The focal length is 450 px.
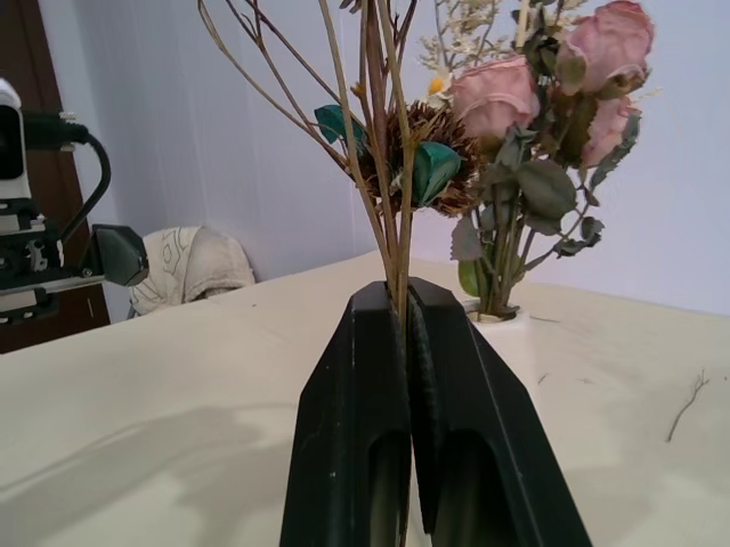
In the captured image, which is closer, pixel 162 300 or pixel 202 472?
pixel 202 472

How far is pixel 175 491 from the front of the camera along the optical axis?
0.32m

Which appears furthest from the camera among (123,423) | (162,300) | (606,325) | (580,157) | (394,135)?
(162,300)

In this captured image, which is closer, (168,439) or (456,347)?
(456,347)

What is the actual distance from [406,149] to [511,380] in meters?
0.05

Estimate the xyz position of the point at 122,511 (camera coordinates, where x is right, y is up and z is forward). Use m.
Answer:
(-0.162, -0.165, 0.305)

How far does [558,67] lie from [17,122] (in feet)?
0.84

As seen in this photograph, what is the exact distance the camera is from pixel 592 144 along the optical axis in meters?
0.20

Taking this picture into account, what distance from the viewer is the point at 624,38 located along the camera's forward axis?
18.1 cm

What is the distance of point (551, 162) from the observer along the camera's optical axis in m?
0.21

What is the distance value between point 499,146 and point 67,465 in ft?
1.29

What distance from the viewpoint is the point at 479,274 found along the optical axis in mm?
230

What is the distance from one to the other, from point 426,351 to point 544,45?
0.19 metres

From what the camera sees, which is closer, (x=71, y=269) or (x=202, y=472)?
(x=71, y=269)

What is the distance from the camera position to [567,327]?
22.27 inches

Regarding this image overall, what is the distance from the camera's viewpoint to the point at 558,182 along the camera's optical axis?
0.696 feet

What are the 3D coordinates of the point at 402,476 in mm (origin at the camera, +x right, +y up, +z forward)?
(6, -29, 62)

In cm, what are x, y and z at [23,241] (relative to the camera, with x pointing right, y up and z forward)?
(-16.5, 1.5, 22.0)

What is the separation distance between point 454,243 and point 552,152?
0.06 m

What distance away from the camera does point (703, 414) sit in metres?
0.38

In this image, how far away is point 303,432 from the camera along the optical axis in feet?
0.21

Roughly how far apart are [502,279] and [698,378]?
33.9cm

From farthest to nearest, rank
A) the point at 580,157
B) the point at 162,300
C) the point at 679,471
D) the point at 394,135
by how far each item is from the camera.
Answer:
the point at 162,300, the point at 679,471, the point at 580,157, the point at 394,135
